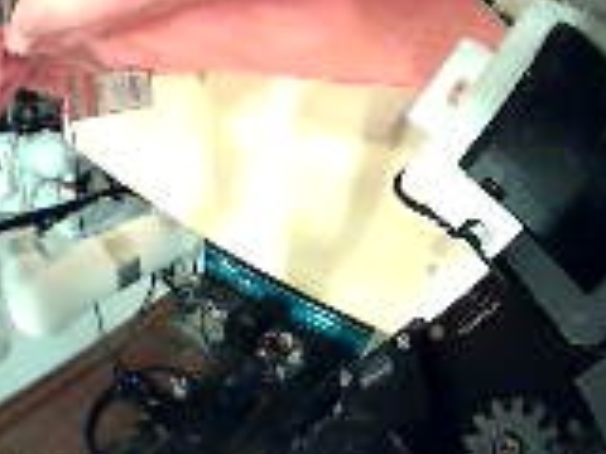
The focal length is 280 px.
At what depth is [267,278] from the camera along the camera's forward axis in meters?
0.474

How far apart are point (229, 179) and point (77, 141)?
49.6 centimetres

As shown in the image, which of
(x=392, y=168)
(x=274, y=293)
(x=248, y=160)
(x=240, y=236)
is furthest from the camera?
(x=274, y=293)

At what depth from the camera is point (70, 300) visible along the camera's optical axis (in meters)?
0.323

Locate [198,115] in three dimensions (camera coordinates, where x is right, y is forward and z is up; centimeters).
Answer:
(-14.0, 34.6, 14.3)

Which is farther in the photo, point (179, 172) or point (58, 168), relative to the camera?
point (58, 168)

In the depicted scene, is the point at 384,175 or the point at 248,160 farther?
the point at 248,160

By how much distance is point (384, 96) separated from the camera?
0.783ft

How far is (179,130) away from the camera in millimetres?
373

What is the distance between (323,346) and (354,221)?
275 millimetres

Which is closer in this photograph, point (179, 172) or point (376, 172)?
point (376, 172)

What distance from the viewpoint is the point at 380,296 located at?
0.330 meters

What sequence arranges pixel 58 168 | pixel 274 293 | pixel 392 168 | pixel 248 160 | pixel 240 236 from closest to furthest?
1. pixel 392 168
2. pixel 248 160
3. pixel 240 236
4. pixel 274 293
5. pixel 58 168

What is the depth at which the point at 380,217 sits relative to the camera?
291 mm

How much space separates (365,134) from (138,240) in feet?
1.225

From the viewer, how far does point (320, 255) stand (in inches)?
13.60

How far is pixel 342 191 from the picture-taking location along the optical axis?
0.298 meters

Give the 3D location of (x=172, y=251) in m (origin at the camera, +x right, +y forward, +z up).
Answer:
(-0.221, 0.470, -0.047)

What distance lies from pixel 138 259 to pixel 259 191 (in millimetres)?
231

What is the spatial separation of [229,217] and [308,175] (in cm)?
14.3

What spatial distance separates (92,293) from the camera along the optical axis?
351 mm

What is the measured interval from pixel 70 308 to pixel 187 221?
8.56 inches

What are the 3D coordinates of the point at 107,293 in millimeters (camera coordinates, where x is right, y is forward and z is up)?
(-285, 377, -108)
